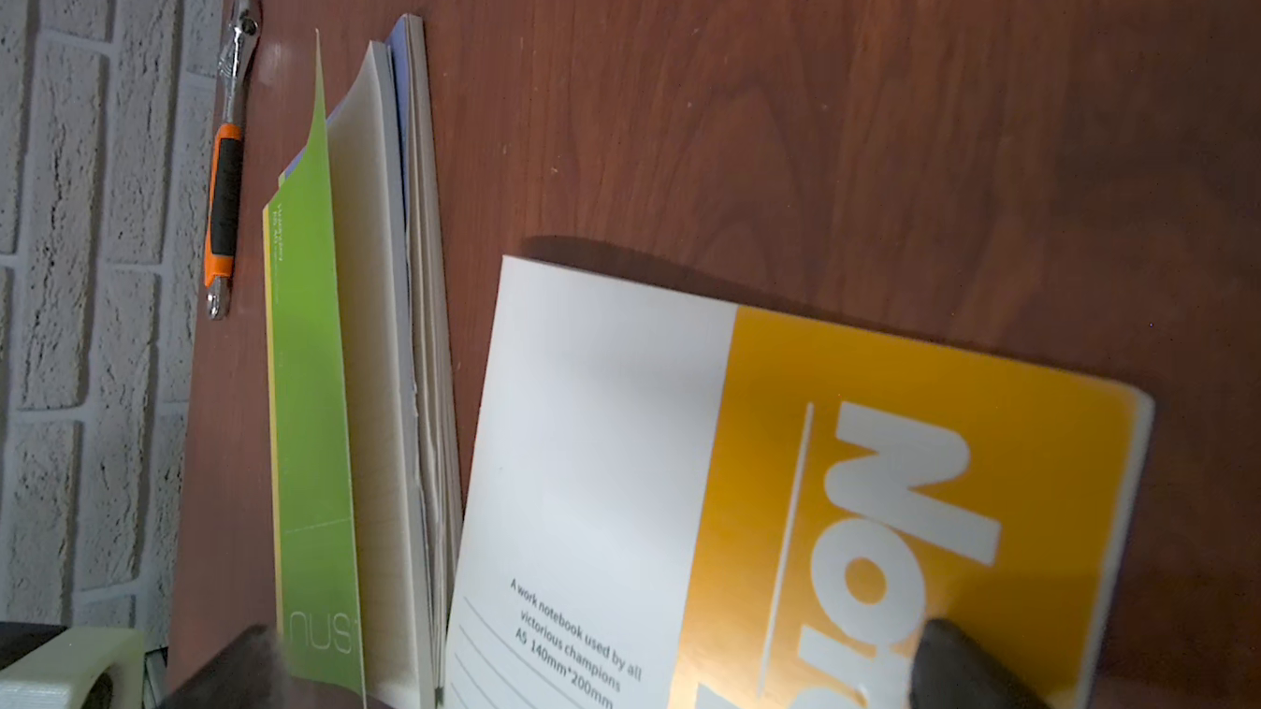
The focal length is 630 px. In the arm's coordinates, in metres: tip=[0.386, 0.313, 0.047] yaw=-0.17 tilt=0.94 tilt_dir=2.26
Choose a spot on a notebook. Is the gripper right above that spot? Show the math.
Notebook: pixel (754, 486)
Where the gripper would land: (744, 603)
Offset right in the picture ≈ 0.003 m
Offset up in the picture ≈ 0.020 m
Picture right, in the arm's axes = (cos(yaw), sin(yaw)) = (cos(-0.17), sin(-0.17)) = (0.986, -0.169)
Picture up, in the arm's axes = (-sin(yaw), cos(yaw)) = (0.169, 0.986)
Move = offset right × picture right + offset up × picture up = 0.003 × (0.986, -0.169) + 0.020 × (0.169, 0.986) = (0.006, 0.019) m
Goal = tip + move = (0.386, 0.313) + (0.006, 0.019) = (0.392, 0.332) m
Length of the move = √(0.006² + 0.019²) = 0.01992 m
Lined up (within 0.02 m)? 0.01992 < 0.02, so yes
